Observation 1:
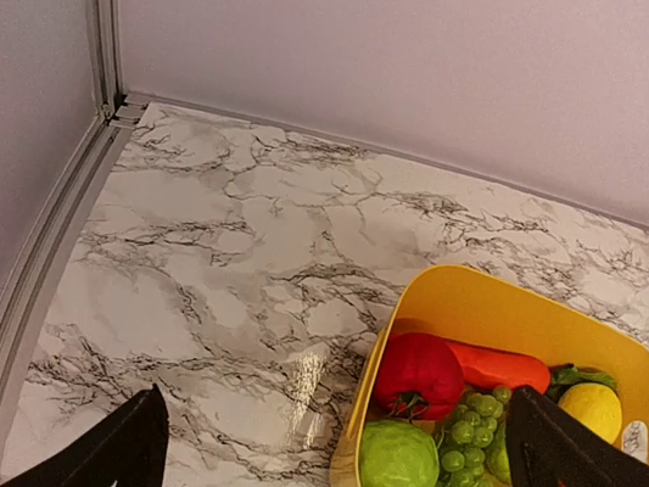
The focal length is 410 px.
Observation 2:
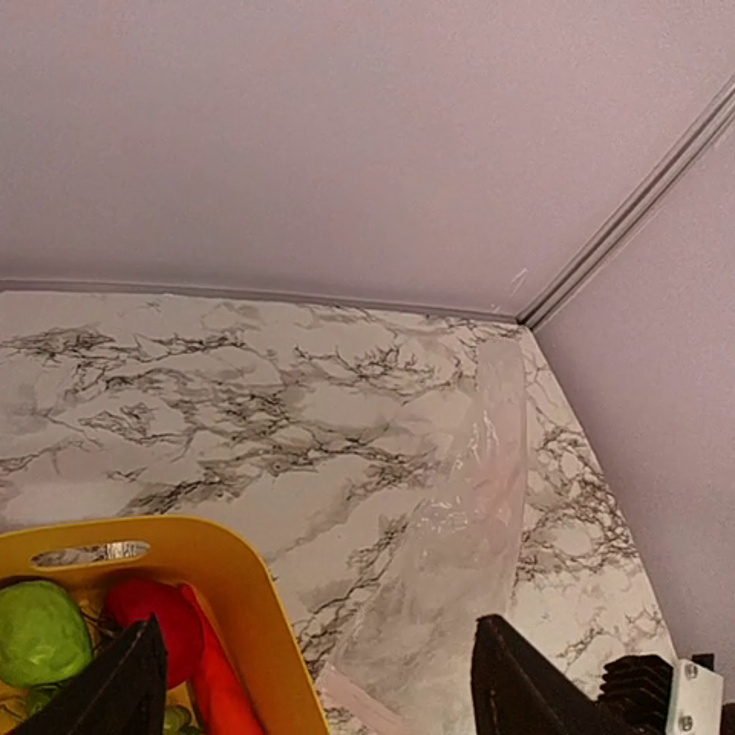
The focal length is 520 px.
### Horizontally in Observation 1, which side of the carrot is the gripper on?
left

